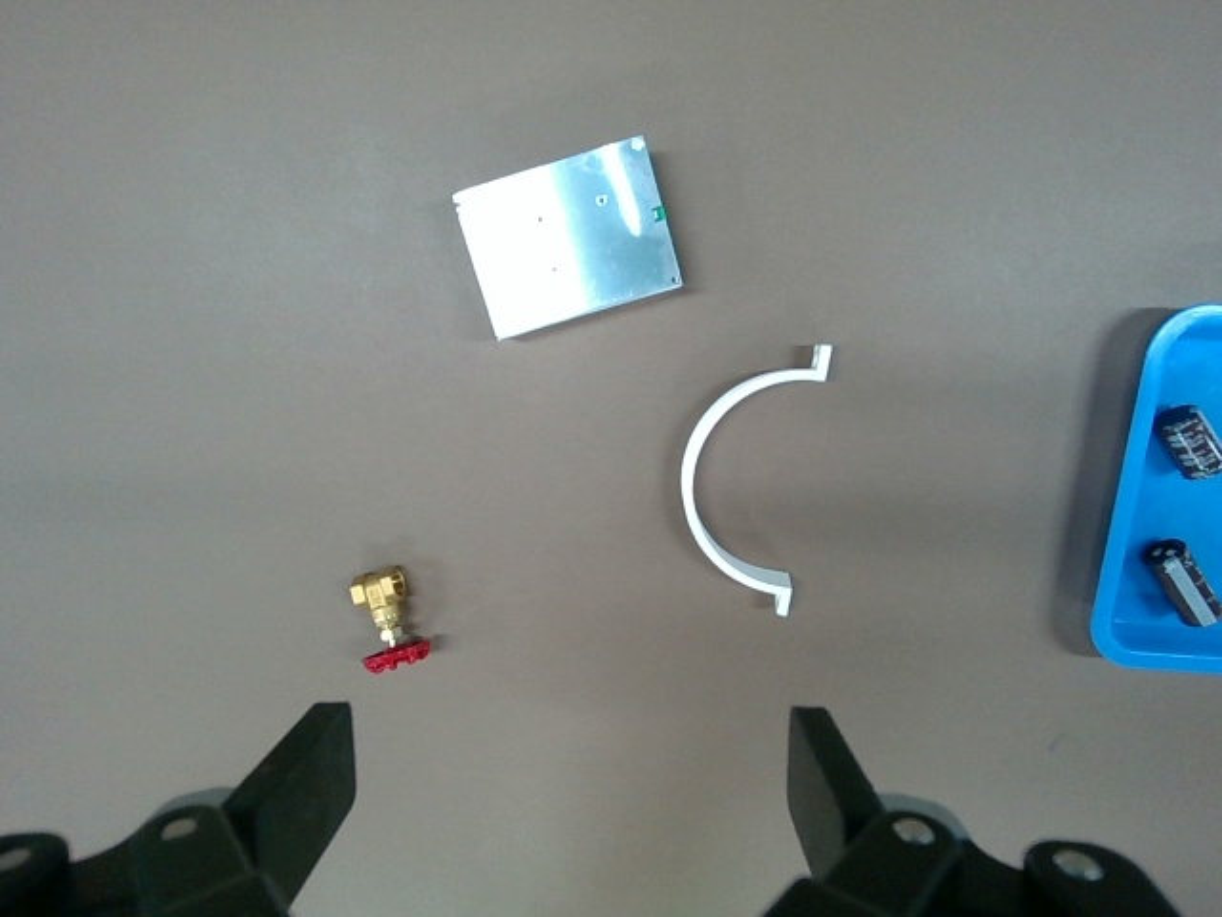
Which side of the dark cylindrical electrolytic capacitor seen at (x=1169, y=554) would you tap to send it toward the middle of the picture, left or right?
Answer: right
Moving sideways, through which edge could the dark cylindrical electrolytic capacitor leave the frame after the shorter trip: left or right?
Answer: right
